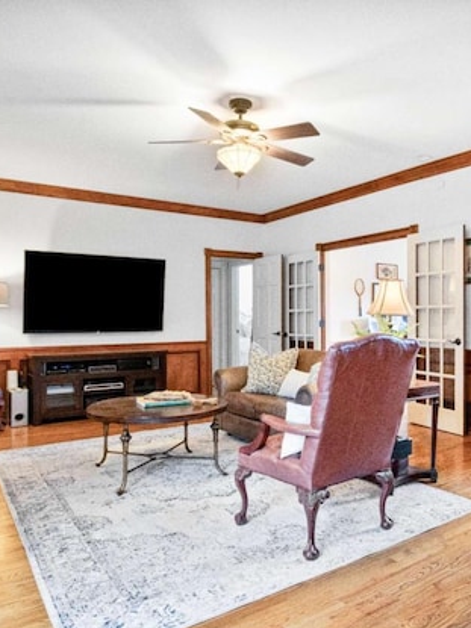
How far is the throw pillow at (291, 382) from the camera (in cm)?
416.4
